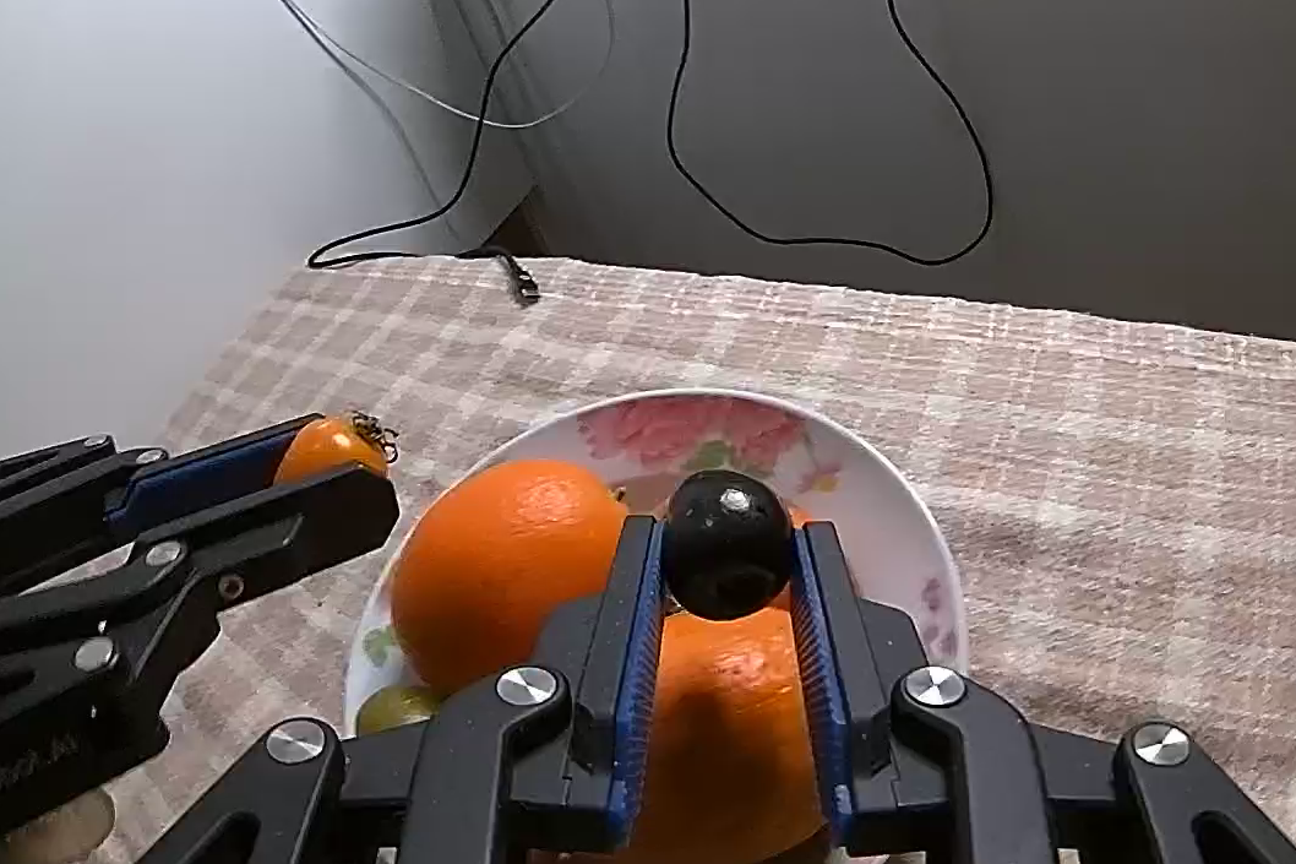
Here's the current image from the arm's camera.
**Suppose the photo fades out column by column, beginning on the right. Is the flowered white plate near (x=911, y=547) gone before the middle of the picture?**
yes

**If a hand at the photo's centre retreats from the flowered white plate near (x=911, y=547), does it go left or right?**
left

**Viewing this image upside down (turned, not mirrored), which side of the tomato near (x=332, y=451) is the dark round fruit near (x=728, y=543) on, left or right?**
left

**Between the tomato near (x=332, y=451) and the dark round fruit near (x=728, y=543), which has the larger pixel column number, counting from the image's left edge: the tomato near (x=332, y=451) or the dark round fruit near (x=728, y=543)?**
the dark round fruit

